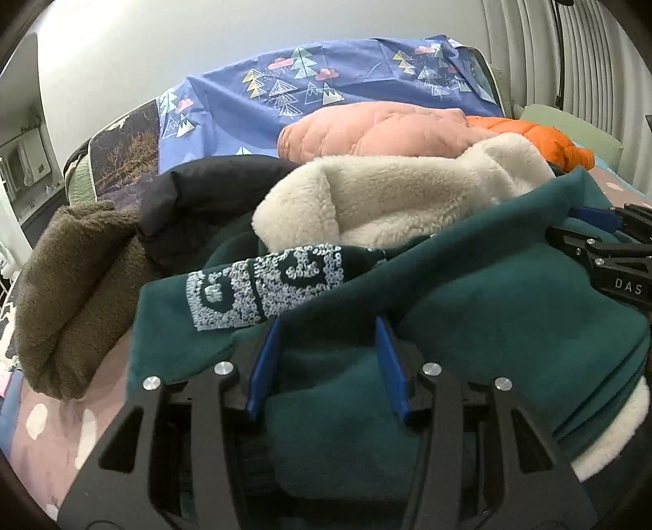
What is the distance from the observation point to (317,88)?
762 mm

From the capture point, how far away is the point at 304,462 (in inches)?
2.61

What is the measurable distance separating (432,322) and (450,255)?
33 mm

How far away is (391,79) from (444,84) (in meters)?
0.25

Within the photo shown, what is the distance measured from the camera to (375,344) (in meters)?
0.11

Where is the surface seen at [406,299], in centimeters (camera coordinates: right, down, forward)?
(3.7, 1.9, 10.9)

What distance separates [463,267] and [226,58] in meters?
1.19

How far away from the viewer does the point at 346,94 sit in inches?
30.41

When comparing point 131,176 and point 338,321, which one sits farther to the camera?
point 131,176

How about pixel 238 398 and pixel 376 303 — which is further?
pixel 376 303

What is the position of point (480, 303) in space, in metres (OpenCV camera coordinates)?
(0.071, 0.021, 0.097)

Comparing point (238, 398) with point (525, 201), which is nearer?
point (238, 398)

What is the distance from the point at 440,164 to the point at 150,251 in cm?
22.0

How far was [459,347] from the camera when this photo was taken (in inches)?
3.55

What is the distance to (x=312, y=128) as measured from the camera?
259 millimetres

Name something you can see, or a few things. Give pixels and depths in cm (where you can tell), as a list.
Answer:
- dark green fleece garment (469, 294): 10.1 cm
- white sequin logo (265, 281): 11.1 cm
- brown fleece (69, 285)
- black jacket (204, 196)

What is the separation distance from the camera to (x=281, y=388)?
9.1 centimetres

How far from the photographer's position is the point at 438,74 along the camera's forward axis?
75.0 cm
